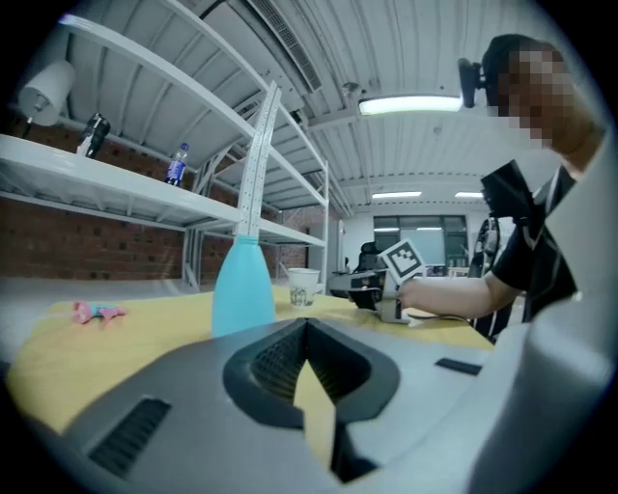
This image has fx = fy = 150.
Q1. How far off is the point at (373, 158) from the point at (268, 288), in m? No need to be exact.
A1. ~3.22 m

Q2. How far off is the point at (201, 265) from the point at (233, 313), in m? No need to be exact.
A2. ~1.08 m

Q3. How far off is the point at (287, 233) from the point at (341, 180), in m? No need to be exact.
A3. ~3.26 m

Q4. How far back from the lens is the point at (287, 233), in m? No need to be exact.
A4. ~0.83 m

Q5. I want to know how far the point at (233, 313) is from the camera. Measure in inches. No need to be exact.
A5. ~6 in

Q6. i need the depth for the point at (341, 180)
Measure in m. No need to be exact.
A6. ~3.49 m

